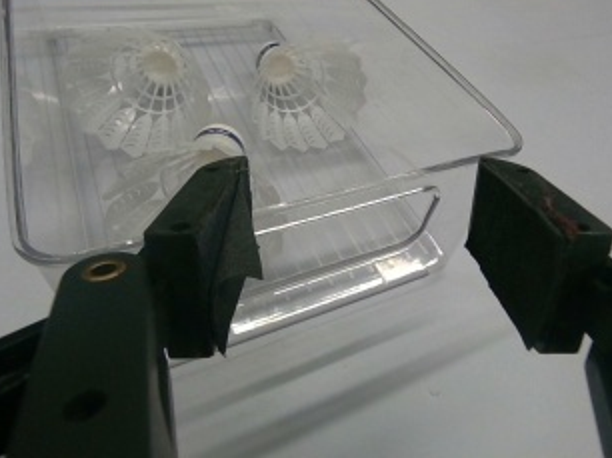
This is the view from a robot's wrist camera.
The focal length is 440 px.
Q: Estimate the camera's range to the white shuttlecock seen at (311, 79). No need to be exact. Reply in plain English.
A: Looking through the camera, the white shuttlecock seen at (311, 79) is about 25 centimetres away.
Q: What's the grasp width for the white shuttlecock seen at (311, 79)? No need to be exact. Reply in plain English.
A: The width across the white shuttlecock seen at (311, 79) works out to 6 centimetres.
